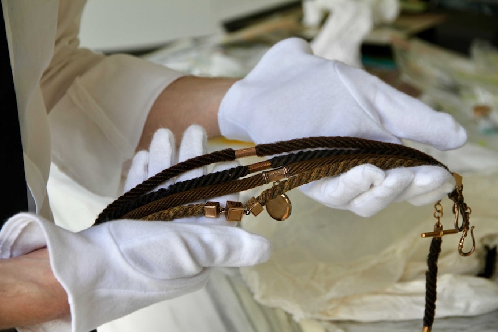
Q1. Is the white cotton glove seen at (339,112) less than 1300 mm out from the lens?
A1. yes

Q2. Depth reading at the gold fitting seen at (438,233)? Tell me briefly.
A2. Looks like 558 mm.

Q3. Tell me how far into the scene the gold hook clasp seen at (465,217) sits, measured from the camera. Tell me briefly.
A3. About 558 mm.

